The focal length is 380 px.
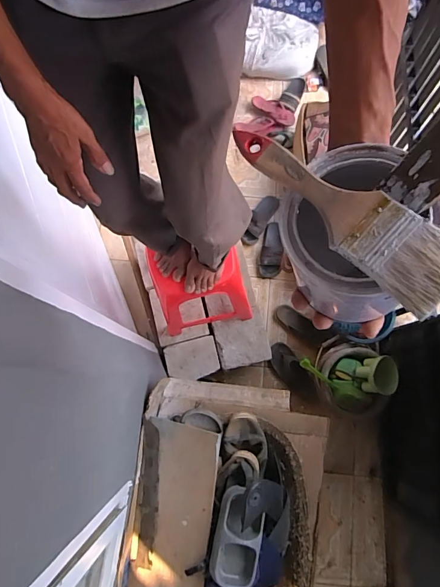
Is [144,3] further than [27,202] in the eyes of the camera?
No

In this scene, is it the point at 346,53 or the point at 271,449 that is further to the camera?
the point at 271,449

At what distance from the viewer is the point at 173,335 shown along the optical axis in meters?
1.464

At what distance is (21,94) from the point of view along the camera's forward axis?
0.448 meters

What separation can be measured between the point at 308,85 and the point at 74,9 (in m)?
1.848

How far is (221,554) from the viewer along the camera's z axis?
89.5 centimetres

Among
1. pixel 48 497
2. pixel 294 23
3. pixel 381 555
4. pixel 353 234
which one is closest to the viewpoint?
pixel 353 234

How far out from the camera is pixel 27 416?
1.628 feet

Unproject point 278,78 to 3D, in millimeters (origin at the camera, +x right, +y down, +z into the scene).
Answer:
(309, -1125, 1980)

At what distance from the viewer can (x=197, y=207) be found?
59.3 centimetres

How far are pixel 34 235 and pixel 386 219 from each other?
787mm

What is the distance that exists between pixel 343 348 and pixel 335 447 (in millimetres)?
464

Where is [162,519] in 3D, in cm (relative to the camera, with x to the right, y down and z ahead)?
(-14.8, 58.2, 100.0)

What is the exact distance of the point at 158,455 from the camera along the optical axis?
1023mm

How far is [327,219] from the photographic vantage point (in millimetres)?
242

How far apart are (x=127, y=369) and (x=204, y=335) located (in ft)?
1.994

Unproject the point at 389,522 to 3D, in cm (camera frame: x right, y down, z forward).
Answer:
(65.7, 88.8, 148.2)

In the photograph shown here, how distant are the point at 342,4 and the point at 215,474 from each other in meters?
0.939

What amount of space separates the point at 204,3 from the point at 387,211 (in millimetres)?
373

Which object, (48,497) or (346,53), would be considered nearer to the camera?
(346,53)

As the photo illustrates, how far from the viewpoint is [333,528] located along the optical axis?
1.529 metres

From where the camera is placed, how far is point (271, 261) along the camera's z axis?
1726mm

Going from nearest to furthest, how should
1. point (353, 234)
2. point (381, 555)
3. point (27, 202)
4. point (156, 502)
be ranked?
point (353, 234)
point (27, 202)
point (156, 502)
point (381, 555)
